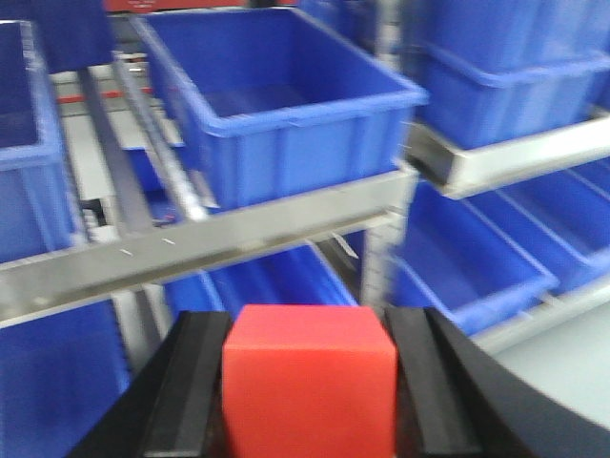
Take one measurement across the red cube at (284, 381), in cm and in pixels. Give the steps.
Actual size ~ 3.4 cm
Edge pixels: (222, 381), (396, 381)
Size in the image = 396 - 222 = 174 px
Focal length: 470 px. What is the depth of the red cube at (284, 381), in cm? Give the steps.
Depth = focal length * actual size / size in the image = 470 * 3.4 / 174 = 9.2 cm
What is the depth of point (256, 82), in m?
1.124
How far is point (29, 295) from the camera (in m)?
0.629
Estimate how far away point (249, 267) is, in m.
1.109
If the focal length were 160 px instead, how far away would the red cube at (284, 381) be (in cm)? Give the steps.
Depth = focal length * actual size / size in the image = 160 * 3.4 / 174 = 3.1 cm
